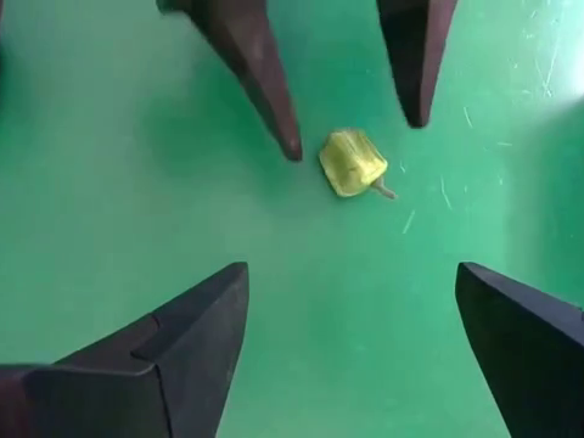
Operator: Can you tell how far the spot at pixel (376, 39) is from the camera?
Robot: ~22.8 centimeters.
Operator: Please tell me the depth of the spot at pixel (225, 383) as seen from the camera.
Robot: ~8.9 centimeters.
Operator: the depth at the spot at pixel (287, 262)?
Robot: ~19.3 centimeters.
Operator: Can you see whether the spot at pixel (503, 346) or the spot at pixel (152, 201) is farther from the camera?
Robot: The spot at pixel (152, 201).
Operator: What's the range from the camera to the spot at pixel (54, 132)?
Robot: ~19.2 centimeters.
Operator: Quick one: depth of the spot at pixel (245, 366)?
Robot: ~18.0 centimeters.
